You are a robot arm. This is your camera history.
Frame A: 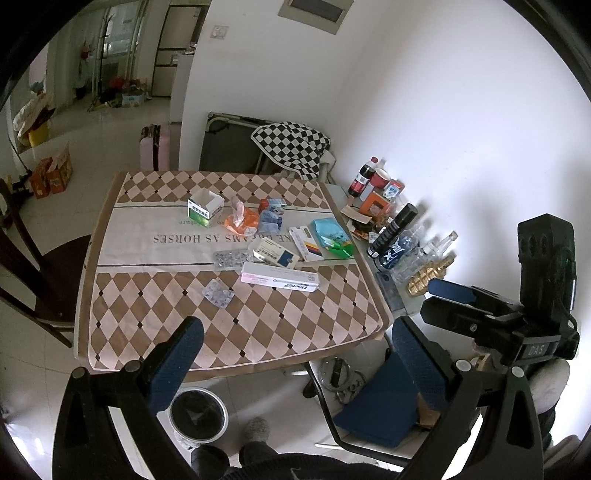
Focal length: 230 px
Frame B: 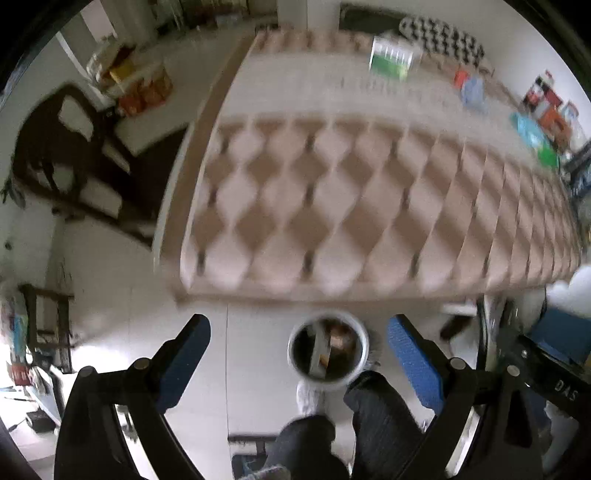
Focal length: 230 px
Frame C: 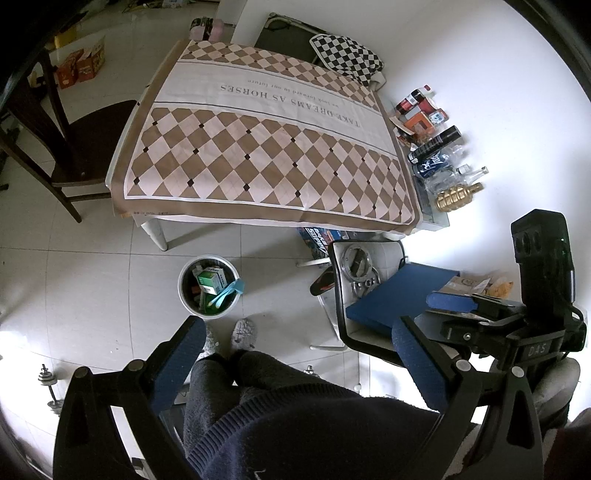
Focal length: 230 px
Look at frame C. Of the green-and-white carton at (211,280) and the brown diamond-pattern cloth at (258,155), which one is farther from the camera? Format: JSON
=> {"result": "green-and-white carton"}
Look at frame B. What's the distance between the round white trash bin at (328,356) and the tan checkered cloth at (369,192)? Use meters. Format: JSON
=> {"result_m": 0.607}
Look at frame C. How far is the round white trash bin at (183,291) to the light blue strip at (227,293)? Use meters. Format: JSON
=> {"result_m": 0.183}
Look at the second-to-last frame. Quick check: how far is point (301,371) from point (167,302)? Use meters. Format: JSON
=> {"result_m": 0.755}
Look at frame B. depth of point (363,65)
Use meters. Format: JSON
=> {"result_m": 0.391}
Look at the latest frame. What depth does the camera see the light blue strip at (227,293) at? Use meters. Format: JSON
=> {"result_m": 0.816}
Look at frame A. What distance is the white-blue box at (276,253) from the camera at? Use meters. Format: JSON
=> {"result_m": 0.685}
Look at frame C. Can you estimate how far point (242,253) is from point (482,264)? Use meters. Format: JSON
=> {"result_m": 1.150}
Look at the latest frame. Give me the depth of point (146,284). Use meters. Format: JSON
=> {"result_m": 0.933}
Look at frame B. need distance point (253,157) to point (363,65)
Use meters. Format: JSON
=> {"result_m": 0.392}
